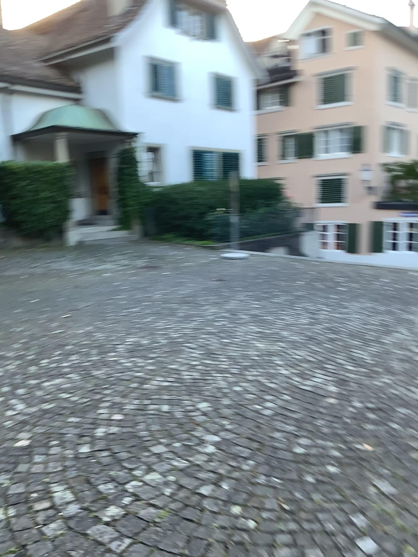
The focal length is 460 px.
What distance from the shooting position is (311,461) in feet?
8.14

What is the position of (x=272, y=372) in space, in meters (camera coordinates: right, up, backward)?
(0.54, -0.84, -3.87)

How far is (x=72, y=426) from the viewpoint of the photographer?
280cm

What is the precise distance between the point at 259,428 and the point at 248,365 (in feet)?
3.87

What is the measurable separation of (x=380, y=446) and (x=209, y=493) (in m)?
1.11

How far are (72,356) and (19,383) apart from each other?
68 cm

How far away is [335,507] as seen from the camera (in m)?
2.09

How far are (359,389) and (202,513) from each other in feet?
6.30

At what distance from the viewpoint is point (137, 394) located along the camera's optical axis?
333cm

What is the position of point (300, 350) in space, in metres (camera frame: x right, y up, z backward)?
(0.90, -0.76, -4.48)

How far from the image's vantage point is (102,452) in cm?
250

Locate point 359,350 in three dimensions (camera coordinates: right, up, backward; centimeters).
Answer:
(147, -76, -449)

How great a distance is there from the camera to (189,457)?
8.13ft

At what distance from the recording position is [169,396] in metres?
3.31

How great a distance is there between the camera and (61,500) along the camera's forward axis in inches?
81.9

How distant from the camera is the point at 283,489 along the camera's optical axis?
2.22 meters
